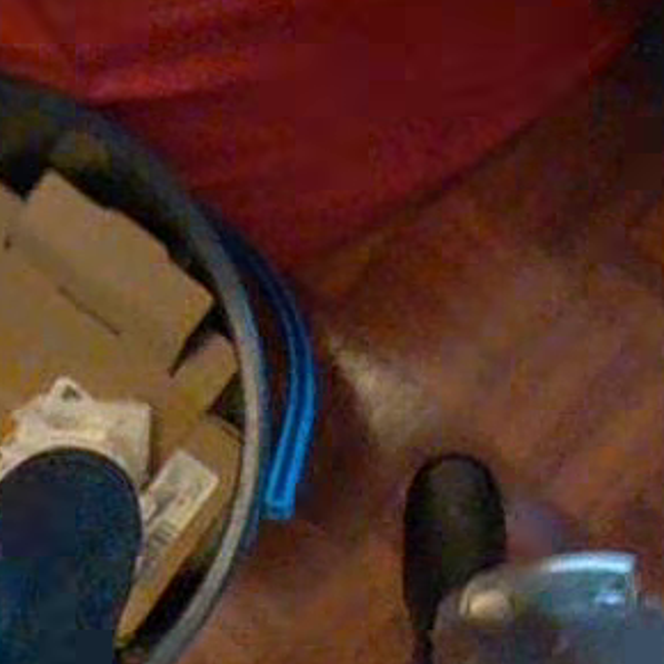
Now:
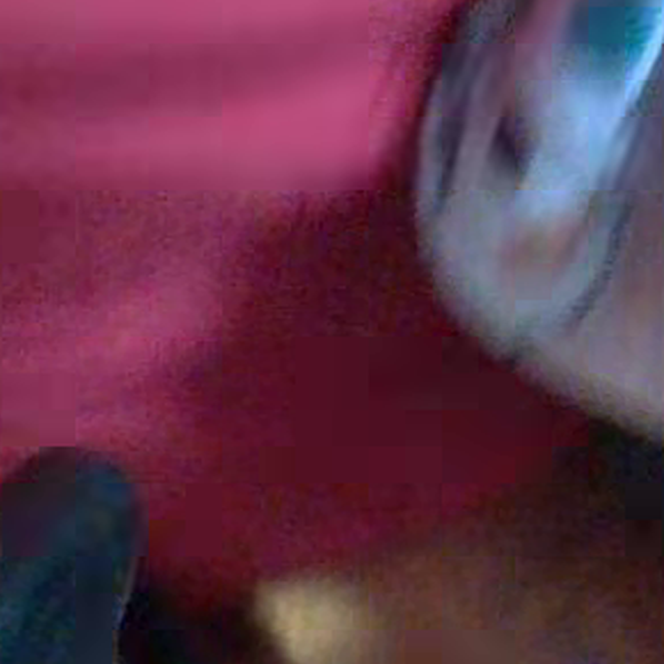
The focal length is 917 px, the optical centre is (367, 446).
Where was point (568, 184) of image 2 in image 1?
out of view
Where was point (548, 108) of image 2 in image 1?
out of view
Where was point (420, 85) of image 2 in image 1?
out of view
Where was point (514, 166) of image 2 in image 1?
out of view
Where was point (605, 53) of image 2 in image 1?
out of view
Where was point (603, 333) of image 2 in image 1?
out of view
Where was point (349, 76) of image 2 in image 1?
out of view
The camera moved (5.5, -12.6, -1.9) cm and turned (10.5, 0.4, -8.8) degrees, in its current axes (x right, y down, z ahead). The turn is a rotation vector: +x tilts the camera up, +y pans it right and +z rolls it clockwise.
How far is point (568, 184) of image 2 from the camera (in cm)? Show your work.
In image 1: out of view, so can't triangulate
Estimated depth ≈ 27.0 cm
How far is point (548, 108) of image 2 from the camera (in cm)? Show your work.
In image 1: out of view, so can't triangulate
Estimated depth ≈ 25.8 cm
